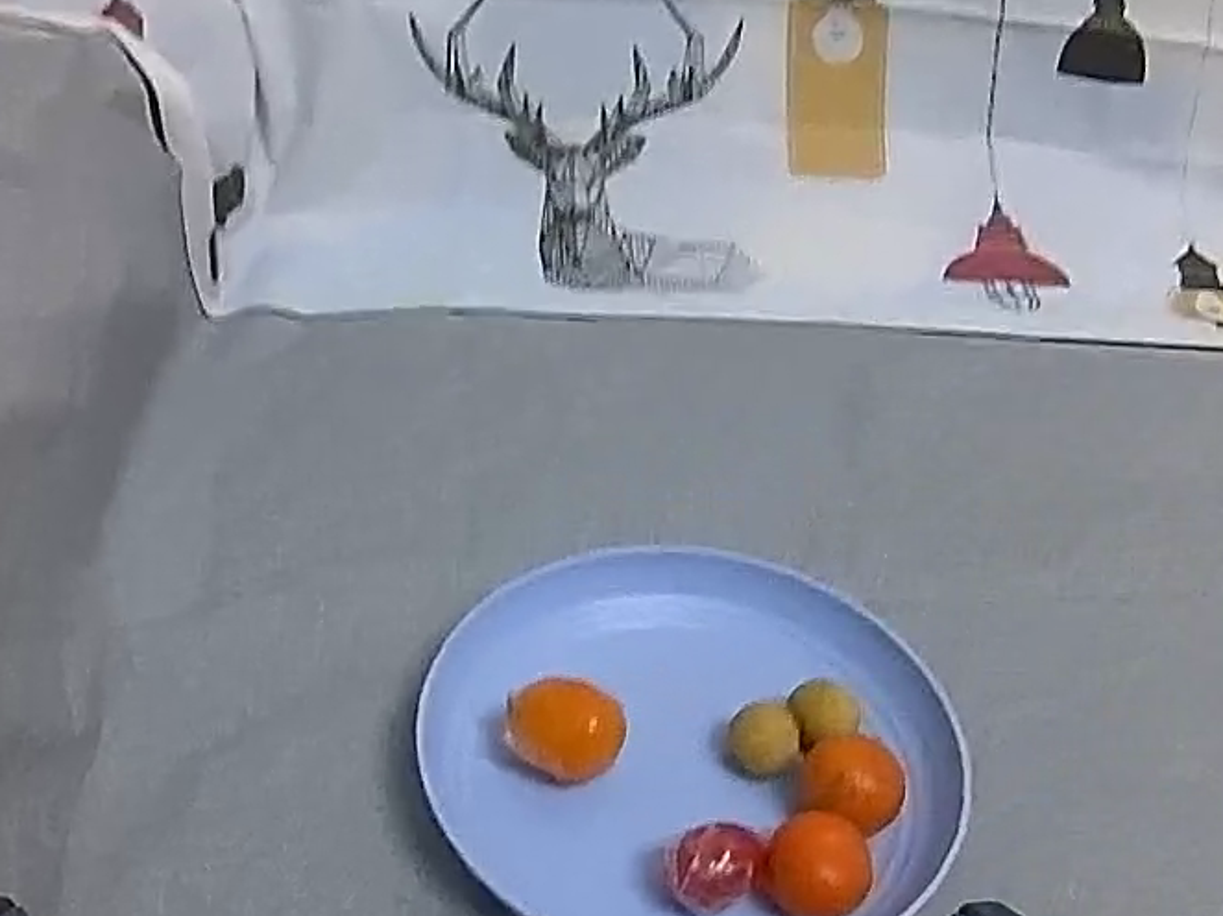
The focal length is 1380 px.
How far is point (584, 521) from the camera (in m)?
0.60
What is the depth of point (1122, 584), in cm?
58.4
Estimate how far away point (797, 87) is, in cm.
76.5
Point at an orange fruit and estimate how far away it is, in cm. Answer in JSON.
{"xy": [819, 868], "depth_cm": 44.1}
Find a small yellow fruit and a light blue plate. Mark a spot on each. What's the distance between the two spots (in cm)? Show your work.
Small yellow fruit: pixel (758, 745), depth ~ 49.1 cm
Light blue plate: pixel (686, 636), depth ~ 53.9 cm
Offset in the image plane ~ 4.3 cm
Depth offset = 53.9 - 49.1 = 4.8 cm
Total distance = sqrt(offset in the image plane**2 + depth offset**2) = sqrt(4.3**2 + 4.8**2) = 6.4 cm
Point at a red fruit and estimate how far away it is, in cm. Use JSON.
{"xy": [706, 868], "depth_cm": 44.0}
